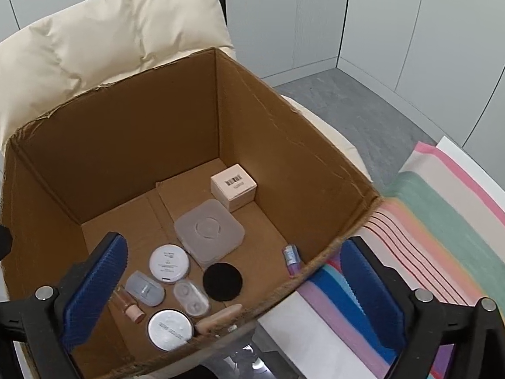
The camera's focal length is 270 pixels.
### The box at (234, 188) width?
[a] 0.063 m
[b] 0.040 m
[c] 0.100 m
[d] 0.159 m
[a]

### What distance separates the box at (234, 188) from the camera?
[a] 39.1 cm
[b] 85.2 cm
[a]

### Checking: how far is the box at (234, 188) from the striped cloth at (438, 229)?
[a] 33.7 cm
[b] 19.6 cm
[a]

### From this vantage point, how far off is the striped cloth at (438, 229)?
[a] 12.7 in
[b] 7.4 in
[a]

